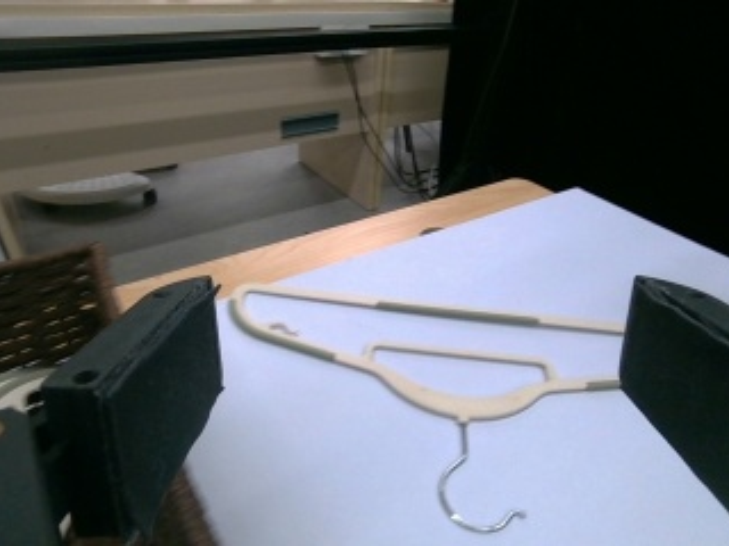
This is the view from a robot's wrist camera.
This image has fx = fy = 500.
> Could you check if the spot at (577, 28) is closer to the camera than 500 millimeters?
no
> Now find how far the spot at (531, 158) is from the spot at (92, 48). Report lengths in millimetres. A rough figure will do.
~1156 millimeters
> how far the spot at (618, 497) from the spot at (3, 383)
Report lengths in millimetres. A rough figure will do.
~388 millimeters
